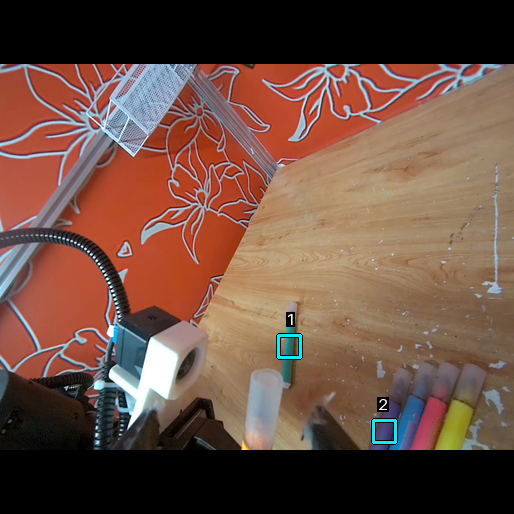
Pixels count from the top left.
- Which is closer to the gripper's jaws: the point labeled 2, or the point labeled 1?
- the point labeled 2
